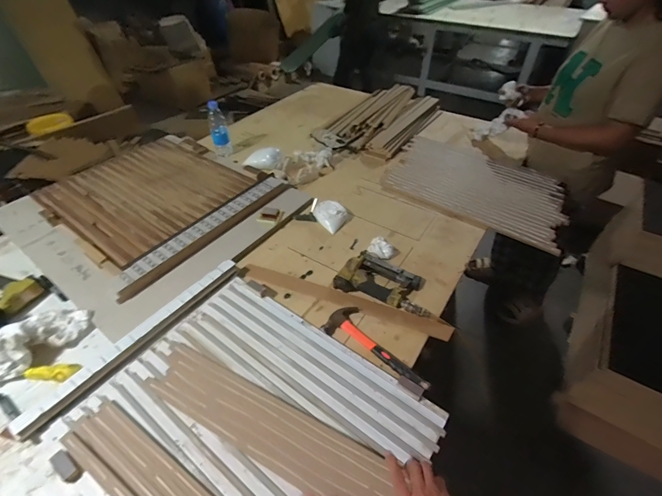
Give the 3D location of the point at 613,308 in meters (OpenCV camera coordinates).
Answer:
(1.255, 0.269, 1.495)

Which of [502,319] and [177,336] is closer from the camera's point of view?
[177,336]

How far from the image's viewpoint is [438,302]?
84.5 cm

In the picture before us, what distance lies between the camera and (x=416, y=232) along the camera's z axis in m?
1.031

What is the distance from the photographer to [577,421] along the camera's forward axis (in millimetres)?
1290

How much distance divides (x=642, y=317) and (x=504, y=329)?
53.5 centimetres

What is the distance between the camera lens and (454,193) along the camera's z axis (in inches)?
45.48

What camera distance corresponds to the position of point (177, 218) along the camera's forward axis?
103.5cm

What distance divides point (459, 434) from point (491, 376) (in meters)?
0.287

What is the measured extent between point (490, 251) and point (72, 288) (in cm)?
182.1

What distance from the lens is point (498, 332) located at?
1669mm

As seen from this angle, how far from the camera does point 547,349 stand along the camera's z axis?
1.556m

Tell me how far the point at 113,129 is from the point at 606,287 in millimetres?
3067

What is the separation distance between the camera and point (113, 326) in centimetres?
78.7

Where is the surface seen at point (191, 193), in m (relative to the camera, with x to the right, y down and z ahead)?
(-0.468, -0.184, 1.131)

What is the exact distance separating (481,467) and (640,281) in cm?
103.5

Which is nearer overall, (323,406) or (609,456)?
(323,406)

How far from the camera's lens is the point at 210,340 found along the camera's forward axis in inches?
29.26

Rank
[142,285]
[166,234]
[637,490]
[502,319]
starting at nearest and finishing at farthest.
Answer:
[142,285] < [166,234] < [637,490] < [502,319]

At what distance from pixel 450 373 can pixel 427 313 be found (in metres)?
0.848

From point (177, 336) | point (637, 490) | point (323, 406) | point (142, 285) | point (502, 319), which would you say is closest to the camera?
point (323, 406)

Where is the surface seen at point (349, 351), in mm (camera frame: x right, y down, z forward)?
(41, 227, 736)

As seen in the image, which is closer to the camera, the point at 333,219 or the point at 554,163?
the point at 333,219
